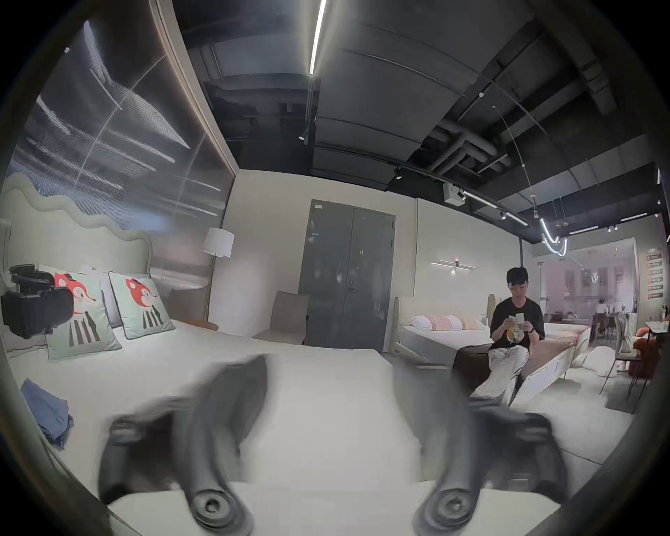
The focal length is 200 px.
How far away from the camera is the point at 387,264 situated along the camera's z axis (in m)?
3.138

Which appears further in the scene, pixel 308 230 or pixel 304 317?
pixel 308 230

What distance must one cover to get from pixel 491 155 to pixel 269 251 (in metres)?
4.208

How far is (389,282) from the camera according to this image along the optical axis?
311.6 cm

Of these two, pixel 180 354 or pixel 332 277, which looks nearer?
pixel 180 354

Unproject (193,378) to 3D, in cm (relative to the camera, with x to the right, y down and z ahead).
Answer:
(-53.5, 41.5, 54.9)

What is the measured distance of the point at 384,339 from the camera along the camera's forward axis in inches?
119.00

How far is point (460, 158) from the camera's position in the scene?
2.682 metres

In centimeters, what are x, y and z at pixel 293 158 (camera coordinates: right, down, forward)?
(-72.4, -193.1, 307.8)

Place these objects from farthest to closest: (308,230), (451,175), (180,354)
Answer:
(451,175), (308,230), (180,354)

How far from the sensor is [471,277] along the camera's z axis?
3.360m

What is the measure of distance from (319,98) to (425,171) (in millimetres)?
1820

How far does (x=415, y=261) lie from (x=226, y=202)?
3293mm

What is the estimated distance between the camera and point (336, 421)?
50.4cm

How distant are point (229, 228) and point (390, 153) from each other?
102.59 inches

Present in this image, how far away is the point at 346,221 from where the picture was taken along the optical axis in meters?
3.101

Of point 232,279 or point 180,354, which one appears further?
point 232,279

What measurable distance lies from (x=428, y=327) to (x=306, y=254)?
206.3 centimetres

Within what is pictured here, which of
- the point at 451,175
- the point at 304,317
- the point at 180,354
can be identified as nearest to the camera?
the point at 180,354

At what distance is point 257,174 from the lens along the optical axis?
2.959 meters

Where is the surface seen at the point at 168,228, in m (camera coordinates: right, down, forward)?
(-1.657, -0.409, 1.490)

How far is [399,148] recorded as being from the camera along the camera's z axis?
2170 millimetres

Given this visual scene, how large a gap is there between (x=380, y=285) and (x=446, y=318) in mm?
1161
